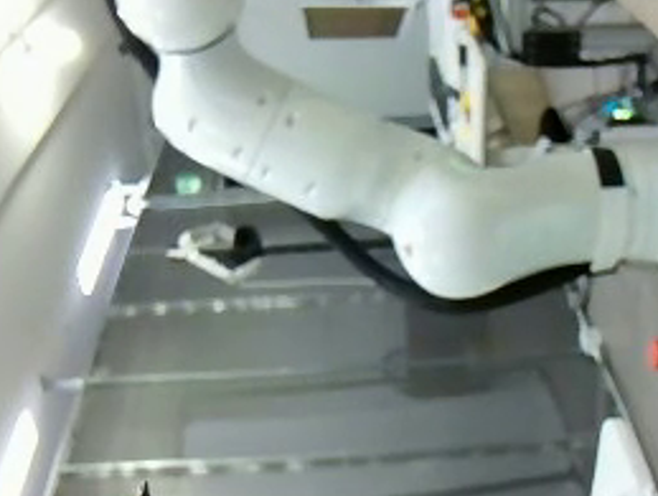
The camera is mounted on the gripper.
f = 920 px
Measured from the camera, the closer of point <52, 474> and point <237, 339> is point <52, 474>.
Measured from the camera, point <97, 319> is 4.28 m away.
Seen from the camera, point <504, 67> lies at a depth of 2.38 m.
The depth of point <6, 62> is 3.51 m.
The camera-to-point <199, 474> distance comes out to 3.78 m.
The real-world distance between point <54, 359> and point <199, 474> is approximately 0.76 m.
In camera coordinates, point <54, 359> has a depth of 3.70 m.
